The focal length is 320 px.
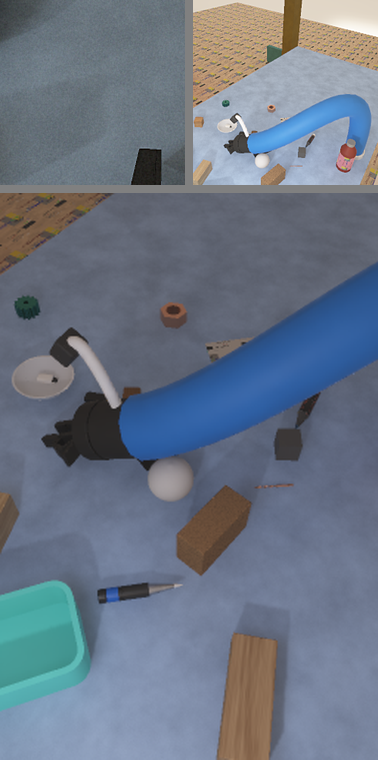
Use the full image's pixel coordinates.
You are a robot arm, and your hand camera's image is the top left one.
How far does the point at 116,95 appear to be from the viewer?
18.1 centimetres

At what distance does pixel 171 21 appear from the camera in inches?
7.62

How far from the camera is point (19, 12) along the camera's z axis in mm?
235

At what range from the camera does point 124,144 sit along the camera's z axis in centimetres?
16.7

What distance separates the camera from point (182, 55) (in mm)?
180

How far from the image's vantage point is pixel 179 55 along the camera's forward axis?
0.592 feet

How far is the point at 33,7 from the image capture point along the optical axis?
0.234 meters
